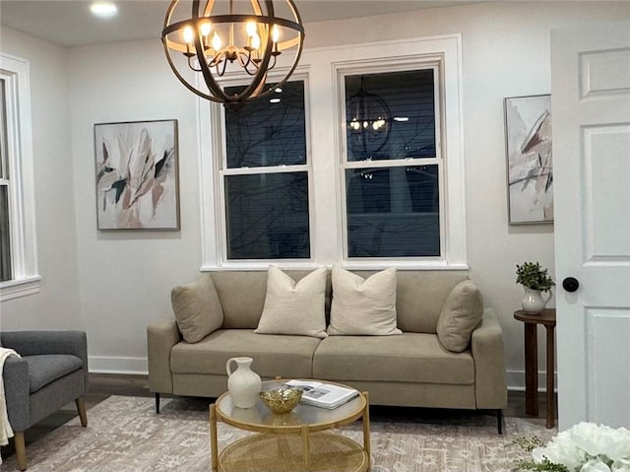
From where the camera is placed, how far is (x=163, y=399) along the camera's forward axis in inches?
169

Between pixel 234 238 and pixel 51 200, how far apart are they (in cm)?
145

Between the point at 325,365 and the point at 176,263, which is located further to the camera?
the point at 176,263

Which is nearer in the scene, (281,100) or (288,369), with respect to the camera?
(288,369)

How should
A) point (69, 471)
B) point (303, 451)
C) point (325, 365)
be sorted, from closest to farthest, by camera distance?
point (303, 451), point (69, 471), point (325, 365)

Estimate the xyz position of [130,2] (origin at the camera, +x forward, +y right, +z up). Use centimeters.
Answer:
(399, -119, 151)

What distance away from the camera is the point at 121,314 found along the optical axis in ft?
16.6

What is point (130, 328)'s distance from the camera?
5.04m

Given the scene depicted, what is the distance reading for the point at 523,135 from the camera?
420 centimetres

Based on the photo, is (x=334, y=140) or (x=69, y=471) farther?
(x=334, y=140)

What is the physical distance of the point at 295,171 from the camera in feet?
15.5

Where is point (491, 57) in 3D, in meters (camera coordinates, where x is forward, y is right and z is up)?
(4.27, 1.22, 1.23)

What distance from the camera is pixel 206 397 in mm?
4145

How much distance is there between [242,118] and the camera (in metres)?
4.83

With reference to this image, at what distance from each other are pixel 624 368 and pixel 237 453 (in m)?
1.92

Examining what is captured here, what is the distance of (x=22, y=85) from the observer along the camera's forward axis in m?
4.51

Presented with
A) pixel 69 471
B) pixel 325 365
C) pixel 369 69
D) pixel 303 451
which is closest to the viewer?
pixel 303 451

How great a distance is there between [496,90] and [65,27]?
10.2ft

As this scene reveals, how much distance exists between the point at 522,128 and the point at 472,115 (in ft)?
1.15

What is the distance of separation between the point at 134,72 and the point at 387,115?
6.67ft

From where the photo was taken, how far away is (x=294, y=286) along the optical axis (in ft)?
14.0

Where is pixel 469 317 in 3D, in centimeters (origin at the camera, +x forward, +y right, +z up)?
(358, 89, -47)

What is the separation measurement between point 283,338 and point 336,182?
1249 millimetres
